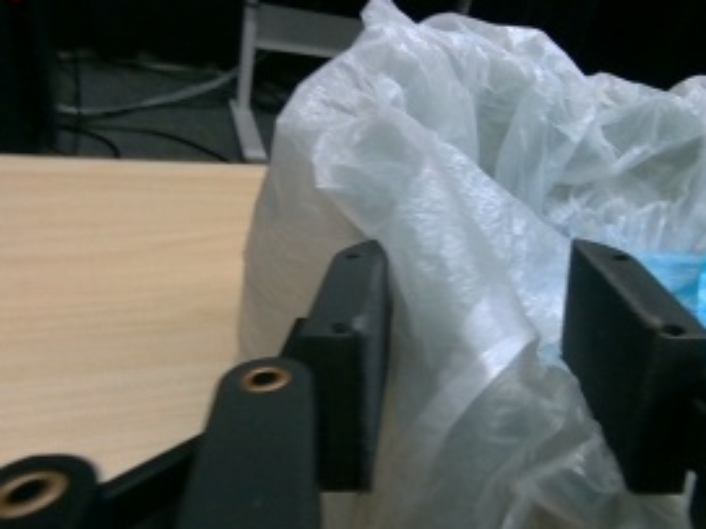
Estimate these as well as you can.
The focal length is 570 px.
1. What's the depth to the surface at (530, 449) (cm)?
8.2 centimetres.
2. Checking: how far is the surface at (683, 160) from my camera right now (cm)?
20.7 centimetres.
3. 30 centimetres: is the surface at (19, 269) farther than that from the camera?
Yes.
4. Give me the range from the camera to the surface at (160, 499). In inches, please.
2.6 inches.
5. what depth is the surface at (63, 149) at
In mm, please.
1770 millimetres.
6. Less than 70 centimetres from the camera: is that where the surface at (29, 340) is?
Yes.
